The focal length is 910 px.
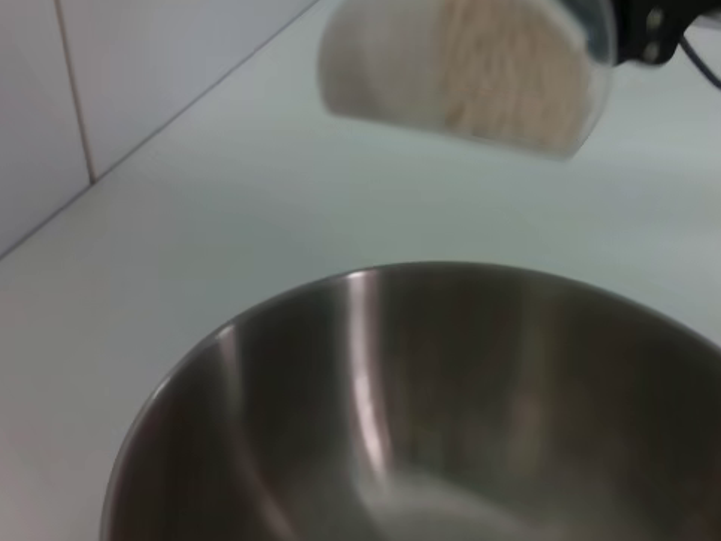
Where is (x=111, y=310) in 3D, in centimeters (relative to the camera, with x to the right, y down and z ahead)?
(-13.0, 2.1, 47.4)

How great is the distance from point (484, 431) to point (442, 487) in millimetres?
29

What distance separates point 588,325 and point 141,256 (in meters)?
0.261

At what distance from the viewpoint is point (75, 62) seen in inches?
20.46

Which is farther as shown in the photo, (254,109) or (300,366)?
(254,109)

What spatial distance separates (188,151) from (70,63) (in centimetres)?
10.5

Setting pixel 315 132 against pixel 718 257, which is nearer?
pixel 718 257

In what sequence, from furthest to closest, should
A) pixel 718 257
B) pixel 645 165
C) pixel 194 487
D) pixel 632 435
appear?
pixel 645 165
pixel 718 257
pixel 632 435
pixel 194 487

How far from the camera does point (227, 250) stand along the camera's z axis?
0.516 meters

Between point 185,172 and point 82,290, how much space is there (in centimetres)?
12.5

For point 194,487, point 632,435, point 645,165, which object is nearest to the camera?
point 194,487

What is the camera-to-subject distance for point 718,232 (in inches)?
20.92

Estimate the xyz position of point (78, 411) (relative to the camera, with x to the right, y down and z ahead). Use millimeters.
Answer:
(-130, 65, 418)

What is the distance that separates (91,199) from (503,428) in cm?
30.2

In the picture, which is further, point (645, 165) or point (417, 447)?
point (645, 165)

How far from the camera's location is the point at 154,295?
0.484m

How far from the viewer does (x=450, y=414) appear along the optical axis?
1.260 ft

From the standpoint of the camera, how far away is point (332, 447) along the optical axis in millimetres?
371

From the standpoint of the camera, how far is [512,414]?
381 millimetres

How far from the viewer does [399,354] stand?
37.4 cm

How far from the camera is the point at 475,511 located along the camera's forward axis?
0.370m

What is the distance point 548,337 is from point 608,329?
24 millimetres

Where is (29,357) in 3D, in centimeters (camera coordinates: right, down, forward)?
(-16.3, 4.3, 44.6)
